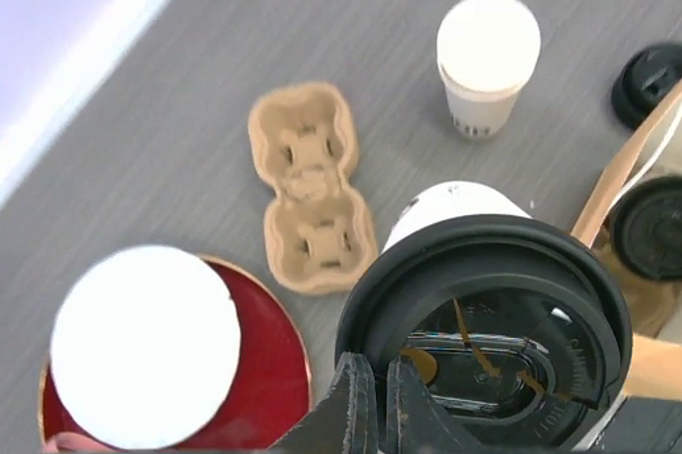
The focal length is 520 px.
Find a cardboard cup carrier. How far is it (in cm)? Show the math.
Pixel: (317, 222)
Endpoints: (294, 86), (328, 292)
Size in the image = sqrt((328 - 294)^2 + (292 - 86)^2) = 209 px
True size: about 21.6 cm
Distance = focal length * true size / size in the image = 520 * 21.6 / 209 = 53.7 cm
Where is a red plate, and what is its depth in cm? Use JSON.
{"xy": [267, 400], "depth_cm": 54.5}
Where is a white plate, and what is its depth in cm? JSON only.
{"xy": [144, 350], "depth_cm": 55.2}
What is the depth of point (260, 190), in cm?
58.7
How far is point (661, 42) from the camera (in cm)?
56.2
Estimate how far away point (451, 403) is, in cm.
15.5
